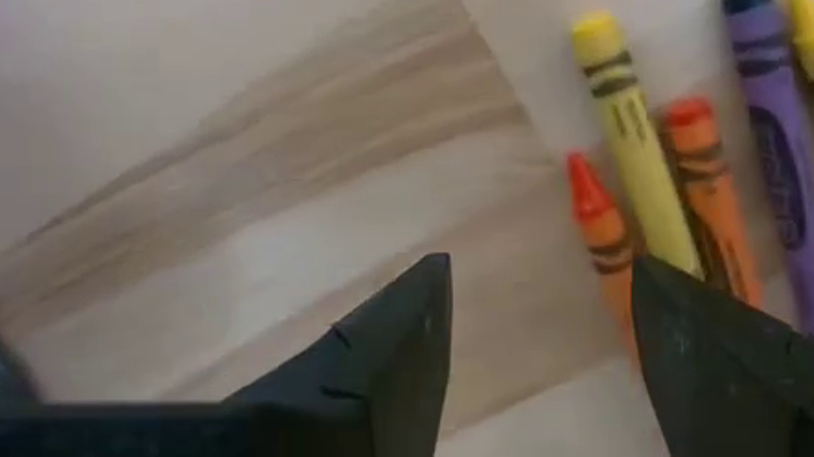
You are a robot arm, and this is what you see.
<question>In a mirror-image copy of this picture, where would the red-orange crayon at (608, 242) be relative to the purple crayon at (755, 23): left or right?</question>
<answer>Right.</answer>
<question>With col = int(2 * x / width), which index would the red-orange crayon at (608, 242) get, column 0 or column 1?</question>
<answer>Column 1.</answer>
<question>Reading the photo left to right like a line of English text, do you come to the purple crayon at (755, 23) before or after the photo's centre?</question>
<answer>After.</answer>
